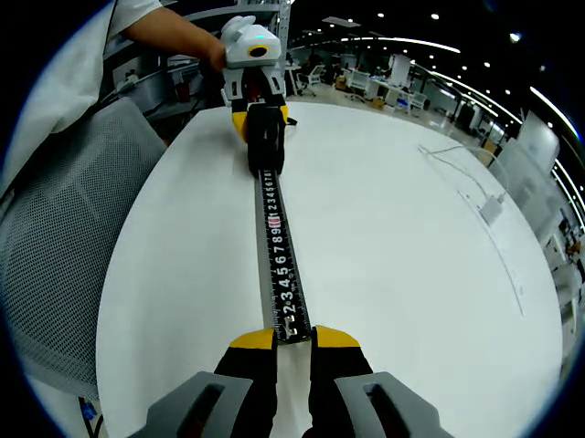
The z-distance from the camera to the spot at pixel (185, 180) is 9.4 inches.
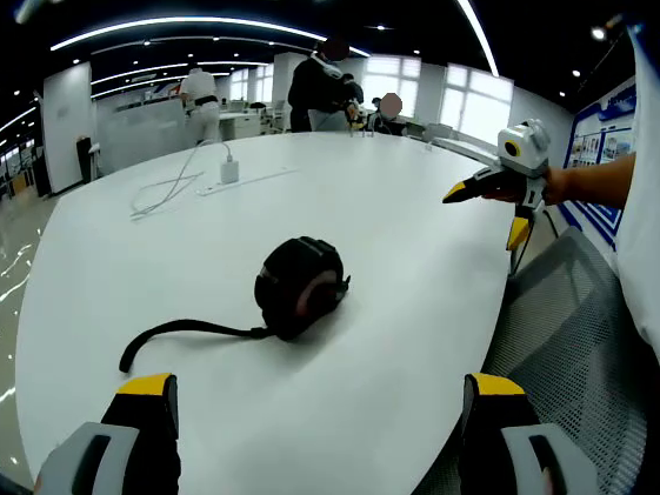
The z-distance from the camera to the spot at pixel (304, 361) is 8.2 inches.
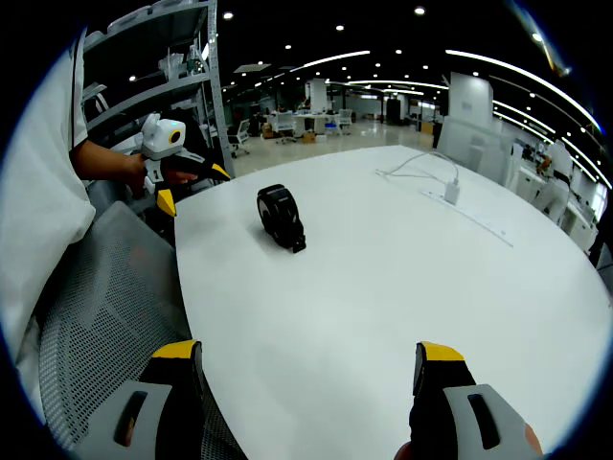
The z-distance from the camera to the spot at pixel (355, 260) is 10.8 inches.
